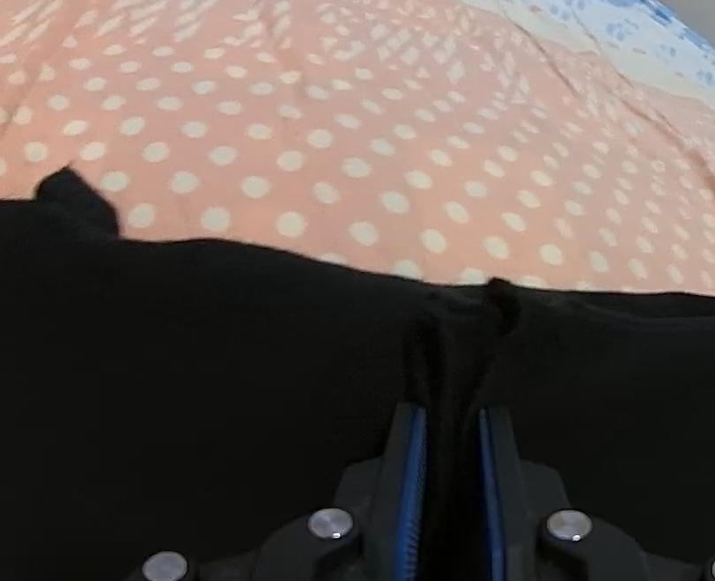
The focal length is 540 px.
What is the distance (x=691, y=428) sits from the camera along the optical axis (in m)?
0.148

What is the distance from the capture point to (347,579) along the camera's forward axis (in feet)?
0.235

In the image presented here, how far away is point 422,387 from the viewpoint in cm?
12.9

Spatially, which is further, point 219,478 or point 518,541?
point 219,478

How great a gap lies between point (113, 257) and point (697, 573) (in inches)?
5.79

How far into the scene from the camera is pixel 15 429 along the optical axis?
0.108 meters

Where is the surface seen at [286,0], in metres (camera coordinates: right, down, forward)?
(-0.046, -0.165, 0.277)

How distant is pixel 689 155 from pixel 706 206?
0.058m

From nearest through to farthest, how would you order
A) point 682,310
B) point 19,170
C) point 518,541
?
point 518,541 < point 19,170 < point 682,310

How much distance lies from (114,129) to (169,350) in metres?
0.105

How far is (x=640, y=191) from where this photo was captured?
0.249 metres

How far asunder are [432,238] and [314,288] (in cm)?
6.1

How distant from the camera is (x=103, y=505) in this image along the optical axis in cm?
10.7

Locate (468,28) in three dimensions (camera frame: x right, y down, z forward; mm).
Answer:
(70, -177, 328)

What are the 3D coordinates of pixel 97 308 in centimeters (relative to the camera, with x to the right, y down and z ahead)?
(-6.7, 0.5, 12.7)

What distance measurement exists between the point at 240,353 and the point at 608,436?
104 mm

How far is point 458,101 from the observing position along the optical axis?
0.250 metres

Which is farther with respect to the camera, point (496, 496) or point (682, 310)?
point (682, 310)

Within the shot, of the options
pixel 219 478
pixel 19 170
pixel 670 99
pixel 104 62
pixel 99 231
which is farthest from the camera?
pixel 670 99

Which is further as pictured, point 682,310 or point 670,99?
point 670,99

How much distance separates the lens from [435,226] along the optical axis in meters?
0.187

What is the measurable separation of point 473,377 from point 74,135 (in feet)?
0.543

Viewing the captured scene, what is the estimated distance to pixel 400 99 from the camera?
0.235m
